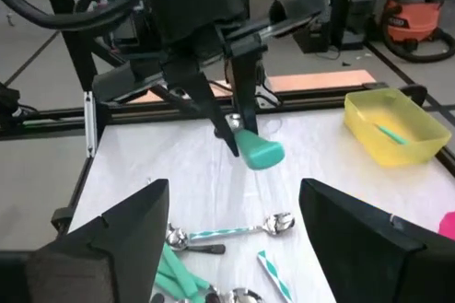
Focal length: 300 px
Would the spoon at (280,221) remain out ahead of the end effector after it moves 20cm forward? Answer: yes
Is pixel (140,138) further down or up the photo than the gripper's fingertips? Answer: up
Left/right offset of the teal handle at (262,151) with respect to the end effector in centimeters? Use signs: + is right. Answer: 1.9
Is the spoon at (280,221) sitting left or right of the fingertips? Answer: right
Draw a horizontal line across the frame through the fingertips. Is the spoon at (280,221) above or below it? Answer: below
